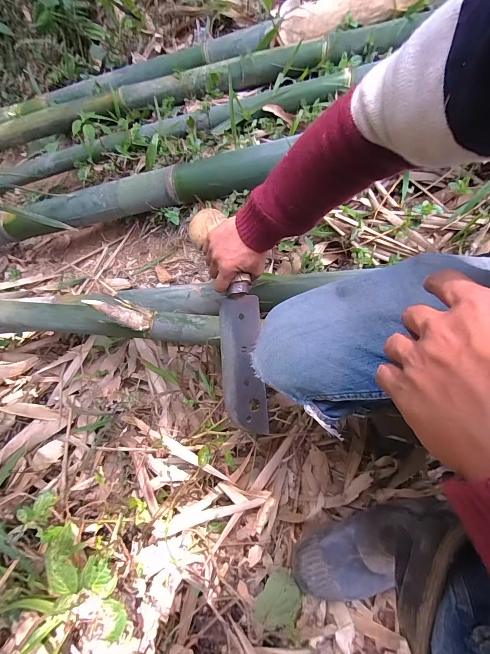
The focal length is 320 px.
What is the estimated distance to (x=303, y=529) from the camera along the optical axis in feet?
1.721

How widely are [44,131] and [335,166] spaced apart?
111.8 centimetres

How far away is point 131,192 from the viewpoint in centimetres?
79.0

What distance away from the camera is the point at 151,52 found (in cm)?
105.4

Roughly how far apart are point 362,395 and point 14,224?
107.9 cm

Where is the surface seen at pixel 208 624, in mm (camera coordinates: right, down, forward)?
(-52, 430, 462)

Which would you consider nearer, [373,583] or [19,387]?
[373,583]

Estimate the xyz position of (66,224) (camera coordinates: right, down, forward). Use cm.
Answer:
(-48.8, -27.9, 87.4)

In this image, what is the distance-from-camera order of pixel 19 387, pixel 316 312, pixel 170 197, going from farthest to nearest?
pixel 170 197
pixel 19 387
pixel 316 312

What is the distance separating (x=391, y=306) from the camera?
0.322 m

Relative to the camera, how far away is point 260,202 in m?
0.428

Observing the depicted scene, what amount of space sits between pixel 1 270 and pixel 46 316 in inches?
23.20

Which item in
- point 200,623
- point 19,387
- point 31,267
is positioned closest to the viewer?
point 200,623

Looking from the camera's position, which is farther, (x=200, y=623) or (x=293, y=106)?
(x=293, y=106)

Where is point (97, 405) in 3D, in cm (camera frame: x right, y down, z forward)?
(-28.0, 14.8, 60.8)

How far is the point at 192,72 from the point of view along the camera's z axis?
35.40 inches

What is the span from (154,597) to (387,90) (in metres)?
0.692

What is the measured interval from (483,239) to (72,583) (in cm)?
81.9

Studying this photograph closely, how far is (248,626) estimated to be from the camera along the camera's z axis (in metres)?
0.459

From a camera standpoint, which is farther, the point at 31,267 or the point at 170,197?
the point at 31,267

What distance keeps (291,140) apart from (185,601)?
2.705 feet

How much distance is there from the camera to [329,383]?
332mm

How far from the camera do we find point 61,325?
0.555 metres
